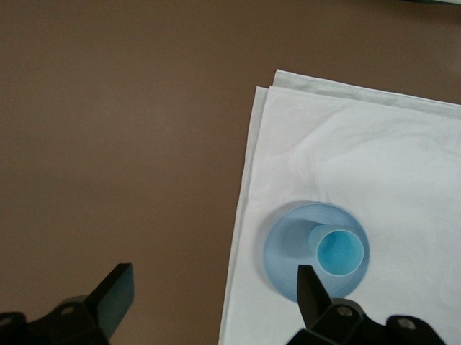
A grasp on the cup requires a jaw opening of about 8.2 centimeters.
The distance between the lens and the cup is 49.2 centimeters.
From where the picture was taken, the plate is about 51.9 centimeters away.
